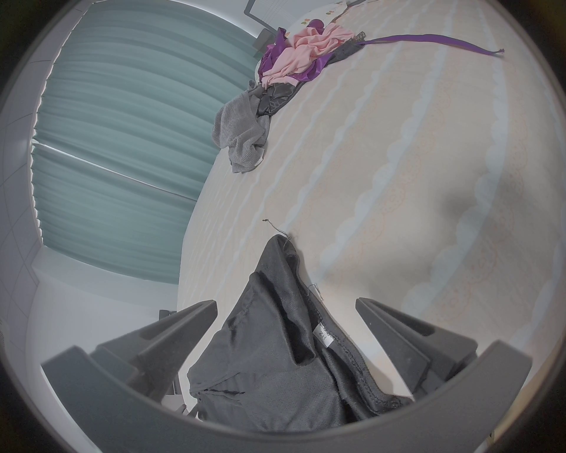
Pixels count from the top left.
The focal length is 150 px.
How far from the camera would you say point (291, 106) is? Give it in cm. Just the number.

29.7

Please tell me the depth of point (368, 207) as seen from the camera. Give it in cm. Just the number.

11.9

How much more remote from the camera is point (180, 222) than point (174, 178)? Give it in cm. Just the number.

28.7

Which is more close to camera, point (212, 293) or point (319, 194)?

point (319, 194)

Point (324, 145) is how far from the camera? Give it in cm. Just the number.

18.0

